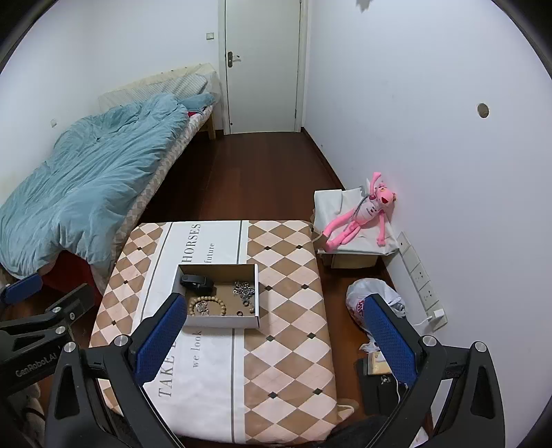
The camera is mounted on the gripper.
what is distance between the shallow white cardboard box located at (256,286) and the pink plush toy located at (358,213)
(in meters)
That's roughly 0.724 m.

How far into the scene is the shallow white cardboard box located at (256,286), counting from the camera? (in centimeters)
About 40.4 cm.

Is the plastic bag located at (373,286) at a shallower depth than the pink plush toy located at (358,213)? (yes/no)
Yes.

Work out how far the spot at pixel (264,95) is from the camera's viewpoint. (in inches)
80.6 in or so.

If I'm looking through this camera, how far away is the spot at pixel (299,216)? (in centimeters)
Roughly 135.1 cm from the viewpoint.

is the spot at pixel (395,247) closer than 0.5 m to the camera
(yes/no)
No.

